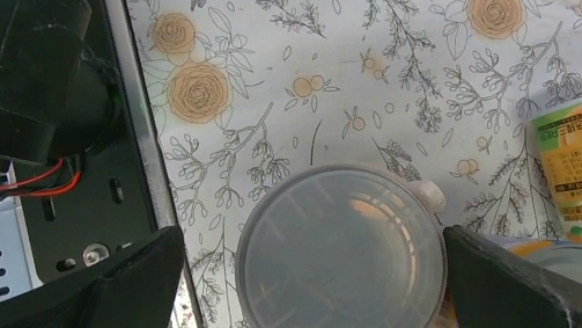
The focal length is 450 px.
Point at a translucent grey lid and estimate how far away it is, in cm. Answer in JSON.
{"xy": [340, 255], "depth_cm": 13.7}
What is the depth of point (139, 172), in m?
0.271
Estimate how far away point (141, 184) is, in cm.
27.0
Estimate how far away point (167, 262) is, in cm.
13.3
